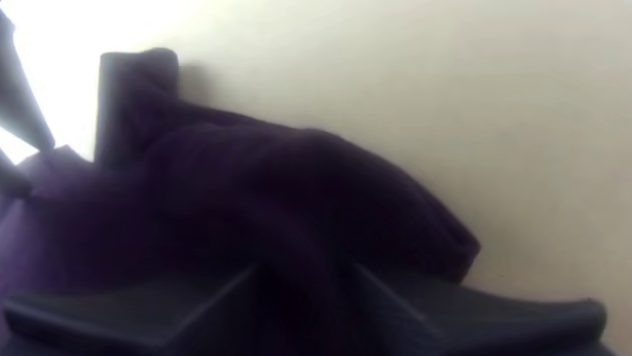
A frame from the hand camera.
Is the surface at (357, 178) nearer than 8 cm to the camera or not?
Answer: no
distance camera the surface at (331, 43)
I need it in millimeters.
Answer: roughly 169 mm
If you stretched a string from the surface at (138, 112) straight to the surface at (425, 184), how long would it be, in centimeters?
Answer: roughly 12.5 cm
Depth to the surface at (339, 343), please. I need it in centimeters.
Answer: roughly 10.4 cm
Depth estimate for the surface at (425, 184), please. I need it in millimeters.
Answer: roughly 133 mm
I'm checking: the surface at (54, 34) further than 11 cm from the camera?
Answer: yes
